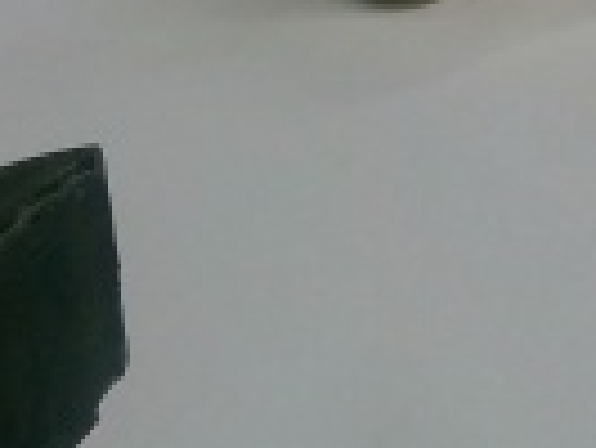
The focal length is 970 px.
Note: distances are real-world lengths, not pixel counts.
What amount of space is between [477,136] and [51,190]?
0.204m

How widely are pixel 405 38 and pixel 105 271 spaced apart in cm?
25.1

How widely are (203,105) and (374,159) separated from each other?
0.061 m

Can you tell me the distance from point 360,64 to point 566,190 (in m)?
0.094

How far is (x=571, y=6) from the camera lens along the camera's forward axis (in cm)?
34.0

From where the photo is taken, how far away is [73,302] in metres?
0.086

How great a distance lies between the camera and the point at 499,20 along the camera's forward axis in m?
0.335

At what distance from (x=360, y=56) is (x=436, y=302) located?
125 millimetres

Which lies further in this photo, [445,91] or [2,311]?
[445,91]

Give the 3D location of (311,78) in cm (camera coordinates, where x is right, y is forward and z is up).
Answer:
(0.5, 31.0, 4.6)

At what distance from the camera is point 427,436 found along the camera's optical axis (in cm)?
18.8

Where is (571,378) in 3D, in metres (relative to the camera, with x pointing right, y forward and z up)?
(0.056, 0.195, -0.032)

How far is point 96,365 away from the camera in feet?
0.296

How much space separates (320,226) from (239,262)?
2.2 centimetres

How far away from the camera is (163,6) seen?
36.3cm

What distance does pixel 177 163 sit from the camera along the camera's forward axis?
0.276 metres

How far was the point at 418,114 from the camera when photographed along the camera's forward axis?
28.6cm

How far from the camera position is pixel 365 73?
0.309m

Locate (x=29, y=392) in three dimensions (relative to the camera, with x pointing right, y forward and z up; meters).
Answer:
(-0.020, 0.080, -0.012)
